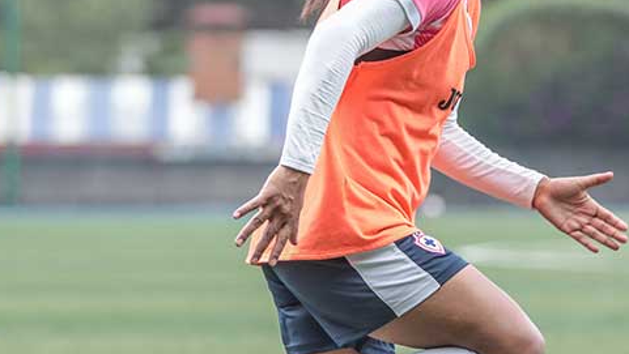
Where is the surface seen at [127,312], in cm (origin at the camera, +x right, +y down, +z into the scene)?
(-139, 102, 1544)

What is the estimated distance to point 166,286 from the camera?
60.1 ft

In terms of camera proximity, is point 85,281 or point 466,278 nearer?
point 466,278

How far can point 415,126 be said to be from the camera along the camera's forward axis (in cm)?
448

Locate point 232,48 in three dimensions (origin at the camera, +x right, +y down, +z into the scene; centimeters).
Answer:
(-157, -246, 3967)

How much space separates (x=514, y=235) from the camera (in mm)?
26918

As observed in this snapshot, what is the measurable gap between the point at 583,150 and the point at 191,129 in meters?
7.41

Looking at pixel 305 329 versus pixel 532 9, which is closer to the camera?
pixel 305 329

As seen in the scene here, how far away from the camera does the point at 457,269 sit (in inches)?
173

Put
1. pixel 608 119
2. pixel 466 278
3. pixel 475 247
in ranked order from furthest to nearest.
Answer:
pixel 608 119, pixel 475 247, pixel 466 278

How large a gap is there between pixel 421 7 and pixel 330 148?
14.9 inches

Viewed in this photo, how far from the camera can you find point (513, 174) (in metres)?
4.81

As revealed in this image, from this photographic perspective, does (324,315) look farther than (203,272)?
No

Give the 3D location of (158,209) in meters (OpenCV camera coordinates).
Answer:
(-2.82, 0.60, 37.50)

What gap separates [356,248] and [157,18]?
36.5 m

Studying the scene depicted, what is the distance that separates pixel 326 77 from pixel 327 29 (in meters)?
0.11

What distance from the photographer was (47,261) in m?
22.2

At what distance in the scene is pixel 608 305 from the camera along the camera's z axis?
52.2ft

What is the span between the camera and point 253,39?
1571 inches

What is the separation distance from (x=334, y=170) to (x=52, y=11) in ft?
114

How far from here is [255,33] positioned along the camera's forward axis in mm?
39967

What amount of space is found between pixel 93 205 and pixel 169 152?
5.72 ft

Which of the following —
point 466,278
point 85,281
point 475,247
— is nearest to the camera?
point 466,278
